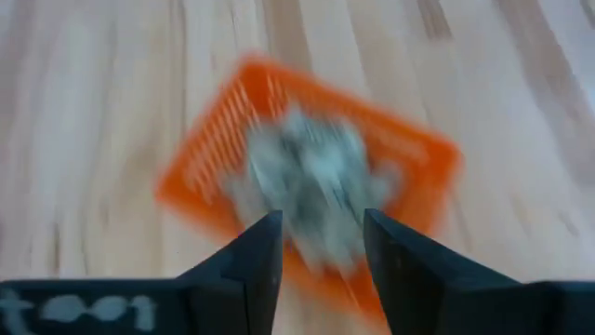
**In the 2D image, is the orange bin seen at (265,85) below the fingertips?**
No

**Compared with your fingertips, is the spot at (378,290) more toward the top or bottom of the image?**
Bottom

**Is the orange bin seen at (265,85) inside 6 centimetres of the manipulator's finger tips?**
No

